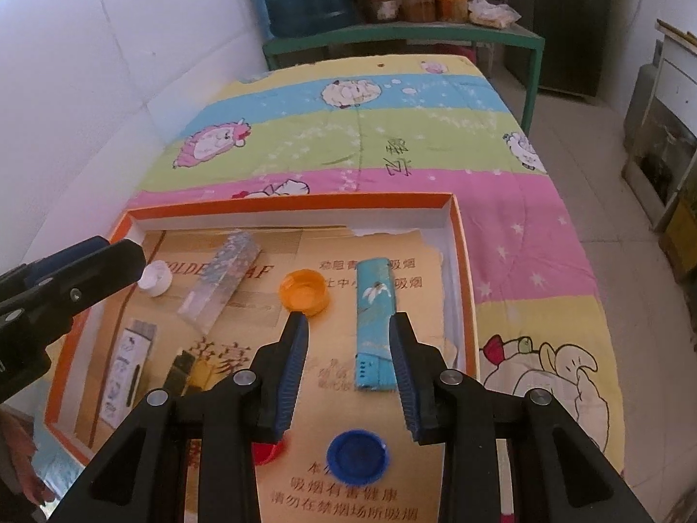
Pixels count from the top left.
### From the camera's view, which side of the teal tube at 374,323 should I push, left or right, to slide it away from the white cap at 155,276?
left

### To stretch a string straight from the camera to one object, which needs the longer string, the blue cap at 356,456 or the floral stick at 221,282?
the floral stick

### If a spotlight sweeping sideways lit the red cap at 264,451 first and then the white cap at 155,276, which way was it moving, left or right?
left

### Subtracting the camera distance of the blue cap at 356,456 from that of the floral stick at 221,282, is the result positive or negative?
positive

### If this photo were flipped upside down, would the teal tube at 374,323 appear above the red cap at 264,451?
no

